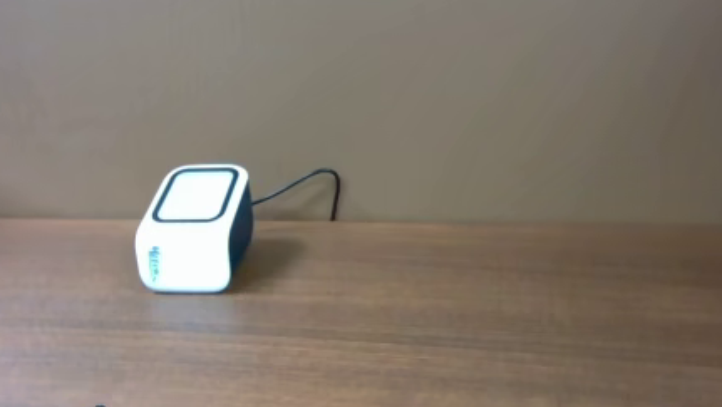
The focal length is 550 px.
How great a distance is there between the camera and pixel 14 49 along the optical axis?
634mm

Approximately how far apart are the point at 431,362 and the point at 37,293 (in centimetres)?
38.7

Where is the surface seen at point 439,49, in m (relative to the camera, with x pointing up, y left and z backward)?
(0.155, -0.080, -0.557)

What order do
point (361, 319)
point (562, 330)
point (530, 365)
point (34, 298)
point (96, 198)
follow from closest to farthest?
1. point (530, 365)
2. point (562, 330)
3. point (361, 319)
4. point (34, 298)
5. point (96, 198)

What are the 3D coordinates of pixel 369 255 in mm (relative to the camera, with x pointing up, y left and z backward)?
(-54, -9, -557)

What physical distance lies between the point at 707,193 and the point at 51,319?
25.96 inches

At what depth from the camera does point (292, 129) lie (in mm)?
617

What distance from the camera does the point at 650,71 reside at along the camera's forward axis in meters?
0.530

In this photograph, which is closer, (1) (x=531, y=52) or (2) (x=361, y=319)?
(2) (x=361, y=319)

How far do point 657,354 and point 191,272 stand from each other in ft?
1.284

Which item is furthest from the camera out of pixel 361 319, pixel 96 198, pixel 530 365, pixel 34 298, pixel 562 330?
pixel 96 198

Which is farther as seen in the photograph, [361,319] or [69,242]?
[69,242]

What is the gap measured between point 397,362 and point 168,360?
0.580ft

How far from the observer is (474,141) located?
587mm

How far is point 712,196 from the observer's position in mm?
567

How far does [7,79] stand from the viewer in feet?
2.132

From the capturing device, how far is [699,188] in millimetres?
567

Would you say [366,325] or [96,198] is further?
[96,198]

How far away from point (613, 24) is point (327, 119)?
301 millimetres

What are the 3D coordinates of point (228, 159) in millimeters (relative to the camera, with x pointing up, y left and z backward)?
(50, 154, -645)

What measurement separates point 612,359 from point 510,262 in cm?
15.8

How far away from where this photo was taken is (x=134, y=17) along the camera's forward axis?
59.7cm

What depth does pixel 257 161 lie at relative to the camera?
2.096 feet
